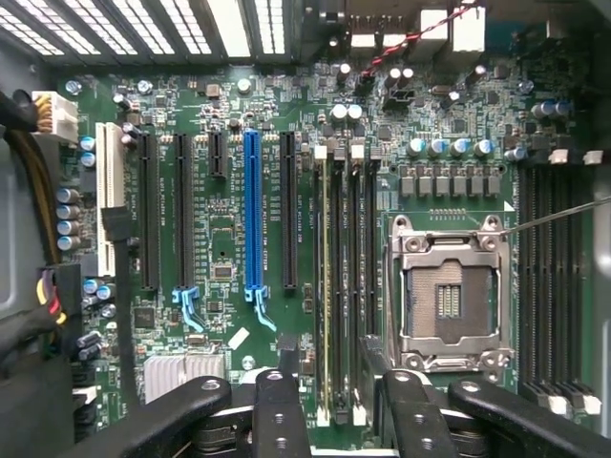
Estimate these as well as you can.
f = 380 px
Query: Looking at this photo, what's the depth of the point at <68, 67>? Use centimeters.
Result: 21.9 centimeters.
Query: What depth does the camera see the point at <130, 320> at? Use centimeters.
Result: 21.7 centimeters.
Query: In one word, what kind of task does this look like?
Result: Assembly
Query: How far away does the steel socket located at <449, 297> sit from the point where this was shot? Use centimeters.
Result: 22.5 centimeters.
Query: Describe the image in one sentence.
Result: A black two-fingered gripper reaches in over a green computer motherboard with a metal-framed CPU socket, dark memory slots, and expansion slots including a blue one.
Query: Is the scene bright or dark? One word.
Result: Bright
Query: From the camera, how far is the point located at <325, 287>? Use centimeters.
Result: 22.2 centimeters.
